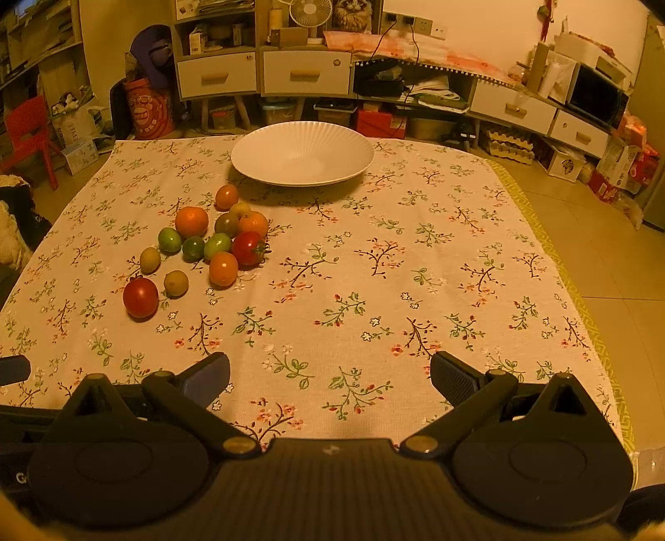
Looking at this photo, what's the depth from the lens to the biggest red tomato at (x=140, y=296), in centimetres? approx. 25.9 cm
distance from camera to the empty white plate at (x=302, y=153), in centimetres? approx. 46.5 cm
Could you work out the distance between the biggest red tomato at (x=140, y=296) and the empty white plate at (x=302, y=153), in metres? approx. 0.333 m
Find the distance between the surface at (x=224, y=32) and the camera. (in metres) approx. 0.977 m
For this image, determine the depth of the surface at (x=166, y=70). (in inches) approx. 40.9 in
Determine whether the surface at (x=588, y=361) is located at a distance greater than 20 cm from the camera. yes
